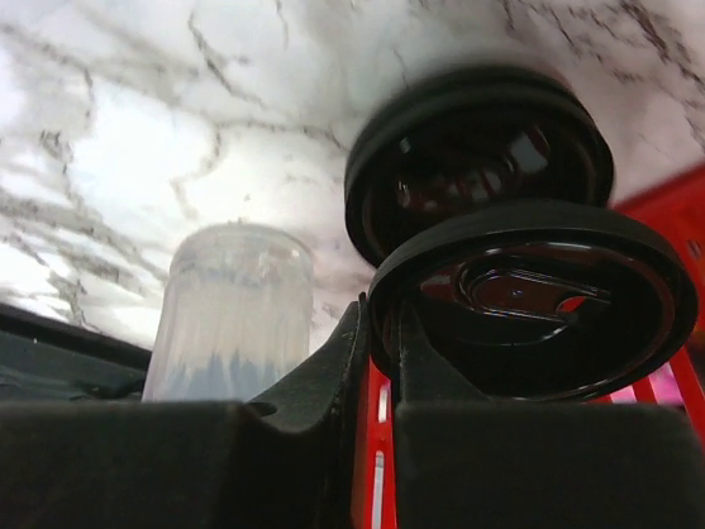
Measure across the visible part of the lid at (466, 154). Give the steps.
Actual size: about 7.7 cm
Edges: (345, 187), (591, 121)
Size in pixels = sqrt((591 - 345)^2 + (187 - 121)^2) = 255 px
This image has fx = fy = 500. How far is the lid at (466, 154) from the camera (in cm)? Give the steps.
Depth = focal length * actual size / size in pixels = 500 * 7.7 / 255 = 15.1 cm
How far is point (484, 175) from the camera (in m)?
0.164
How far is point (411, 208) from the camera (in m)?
0.171
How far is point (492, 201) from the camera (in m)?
0.171
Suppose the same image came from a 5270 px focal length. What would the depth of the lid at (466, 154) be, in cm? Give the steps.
Depth = focal length * actual size / size in pixels = 5270 * 7.7 / 255 = 159.1 cm
